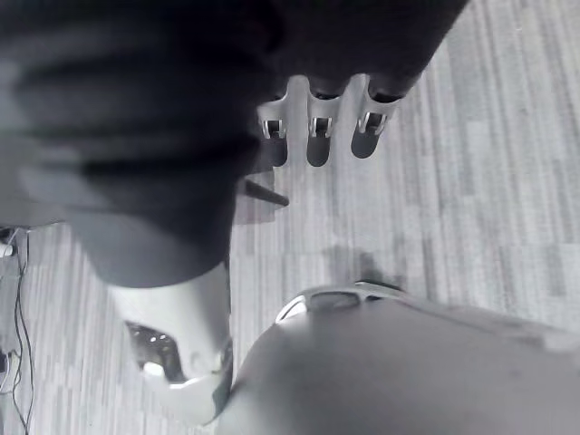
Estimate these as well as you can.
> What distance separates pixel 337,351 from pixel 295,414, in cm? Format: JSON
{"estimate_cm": 3.7}
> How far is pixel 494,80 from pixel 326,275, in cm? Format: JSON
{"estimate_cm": 60.2}
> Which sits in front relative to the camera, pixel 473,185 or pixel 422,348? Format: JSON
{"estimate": "pixel 422,348"}
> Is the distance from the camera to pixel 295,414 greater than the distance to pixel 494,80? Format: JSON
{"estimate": false}
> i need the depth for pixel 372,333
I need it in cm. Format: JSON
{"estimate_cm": 16.1}
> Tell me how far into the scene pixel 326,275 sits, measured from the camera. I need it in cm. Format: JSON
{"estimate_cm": 68.5}
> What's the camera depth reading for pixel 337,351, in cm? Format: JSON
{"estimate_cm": 13.6}
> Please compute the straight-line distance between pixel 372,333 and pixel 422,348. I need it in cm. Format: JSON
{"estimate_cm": 2.7}
